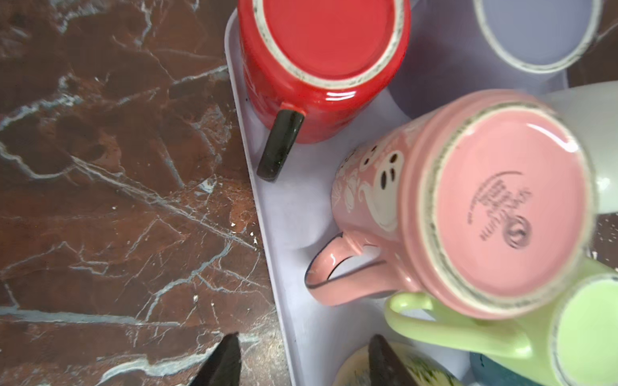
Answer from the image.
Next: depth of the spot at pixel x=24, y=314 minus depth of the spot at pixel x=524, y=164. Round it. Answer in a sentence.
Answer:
The depth of the spot at pixel x=24, y=314 minus the depth of the spot at pixel x=524, y=164 comes out to 3 in.
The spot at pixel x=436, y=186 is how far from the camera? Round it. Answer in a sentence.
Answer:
Along the camera's viewing axis, the spot at pixel x=436, y=186 is 4 in out.
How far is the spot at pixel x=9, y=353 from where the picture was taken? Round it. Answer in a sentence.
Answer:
Judging by eye, the spot at pixel x=9, y=353 is 7 in from the camera.
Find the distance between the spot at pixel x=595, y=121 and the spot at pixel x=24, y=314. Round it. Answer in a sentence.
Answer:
The real-world distance between the spot at pixel x=595, y=121 and the spot at pixel x=24, y=314 is approximately 15 in.
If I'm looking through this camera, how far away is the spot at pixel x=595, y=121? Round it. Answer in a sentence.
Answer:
The camera sees the spot at pixel x=595, y=121 at a depth of 6 in.
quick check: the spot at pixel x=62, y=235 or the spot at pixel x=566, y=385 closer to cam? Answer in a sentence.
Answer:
Of the spot at pixel x=62, y=235 and the spot at pixel x=566, y=385, the shallower in depth is the spot at pixel x=566, y=385.
